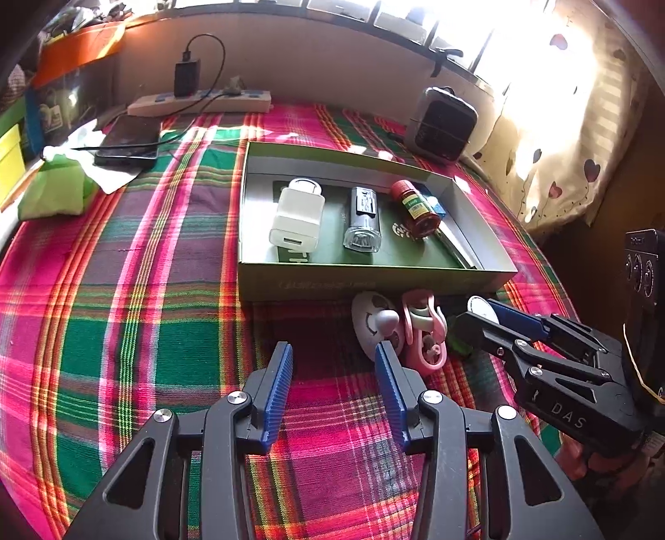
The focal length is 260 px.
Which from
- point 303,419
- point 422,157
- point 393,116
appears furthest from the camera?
point 393,116

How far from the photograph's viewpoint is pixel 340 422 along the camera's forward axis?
122 millimetres

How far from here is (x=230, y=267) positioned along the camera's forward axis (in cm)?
16.0

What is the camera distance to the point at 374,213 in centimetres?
19.4

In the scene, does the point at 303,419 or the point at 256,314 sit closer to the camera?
the point at 303,419

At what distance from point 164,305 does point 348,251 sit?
13.7 cm

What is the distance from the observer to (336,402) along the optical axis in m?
0.129

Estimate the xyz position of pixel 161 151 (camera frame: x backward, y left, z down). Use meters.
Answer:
(-0.220, 0.197, -0.152)

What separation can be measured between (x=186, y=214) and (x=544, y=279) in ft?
1.518

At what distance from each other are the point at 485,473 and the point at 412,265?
17.5 centimetres

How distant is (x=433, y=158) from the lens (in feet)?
1.313

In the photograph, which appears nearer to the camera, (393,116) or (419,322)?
(419,322)

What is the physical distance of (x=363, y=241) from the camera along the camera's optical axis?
0.621 ft

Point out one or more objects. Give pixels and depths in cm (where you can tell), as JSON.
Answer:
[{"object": "pink-and-mint clip", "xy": [424, 328], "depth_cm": 14.5}, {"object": "phone", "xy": [129, 141]}, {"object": "grey-white round gadget", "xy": [376, 322], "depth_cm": 13.9}, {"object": "white charger", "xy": [297, 216], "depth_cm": 16.9}, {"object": "curtain", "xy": [574, 125]}, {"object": "green open box", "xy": [374, 283], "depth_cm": 15.6}]

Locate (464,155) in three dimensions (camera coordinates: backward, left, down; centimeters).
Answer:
(-48.2, -30.7, -29.5)

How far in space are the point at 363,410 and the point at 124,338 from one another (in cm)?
14.5

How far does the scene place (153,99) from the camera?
0.885ft

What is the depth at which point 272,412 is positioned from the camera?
7.6cm
